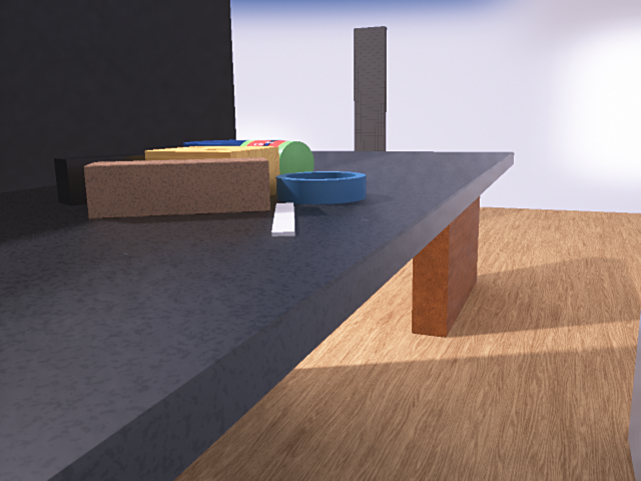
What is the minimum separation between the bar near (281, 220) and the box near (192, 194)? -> Approx. 5 millimeters
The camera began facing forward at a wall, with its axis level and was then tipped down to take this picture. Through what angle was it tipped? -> Approx. 12°
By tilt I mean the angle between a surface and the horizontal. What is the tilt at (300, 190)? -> Approx. 90°
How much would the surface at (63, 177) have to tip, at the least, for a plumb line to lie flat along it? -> Approx. 1°
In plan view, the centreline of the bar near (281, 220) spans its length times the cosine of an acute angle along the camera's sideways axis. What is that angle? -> Approx. 87°
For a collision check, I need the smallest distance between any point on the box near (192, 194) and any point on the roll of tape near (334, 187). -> Approx. 22 millimeters
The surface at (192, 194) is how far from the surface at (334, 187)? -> Approx. 141 millimeters
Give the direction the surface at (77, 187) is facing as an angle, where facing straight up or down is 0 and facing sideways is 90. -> Approx. 90°
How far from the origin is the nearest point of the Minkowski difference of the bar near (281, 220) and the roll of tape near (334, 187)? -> Approx. 17 millimeters
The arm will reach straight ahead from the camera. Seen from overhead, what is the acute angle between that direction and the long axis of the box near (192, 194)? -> Approx. 80°
